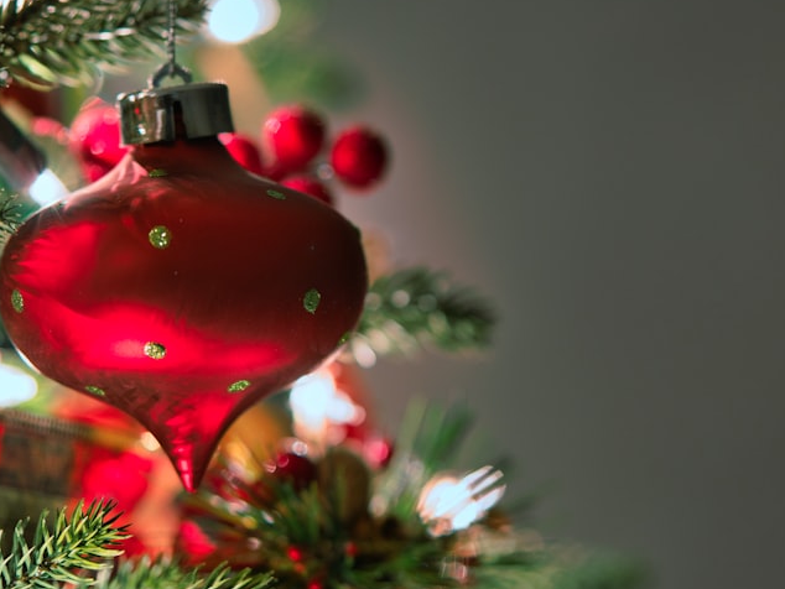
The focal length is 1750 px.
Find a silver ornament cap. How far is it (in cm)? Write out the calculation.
Location: (175, 113)
Endpoints: (120, 120), (229, 105)
Size in pixels = √((229 − 120)² + (120 − 105)²) = 110 px
Real size ≈ 2.1 cm
Depth = focal length × real size ÷ size in pixels = 1750 × 2.1 ÷ 110 = 33.4 cm
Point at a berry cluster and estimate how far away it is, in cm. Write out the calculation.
Location: (258, 157)
Endpoints: (69, 135), (386, 160)
Size in pixels = √((386 − 69)² + (160 − 135)²) = 318 px
Real size ≈ 7.8 cm
Depth = focal length × real size ÷ size in pixels = 1750 × 7.8 ÷ 318 = 42.9 cm
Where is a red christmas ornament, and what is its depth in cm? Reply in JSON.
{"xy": [180, 281], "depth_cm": 30.5}
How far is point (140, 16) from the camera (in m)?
0.37
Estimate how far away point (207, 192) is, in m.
0.32
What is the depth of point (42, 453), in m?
0.38
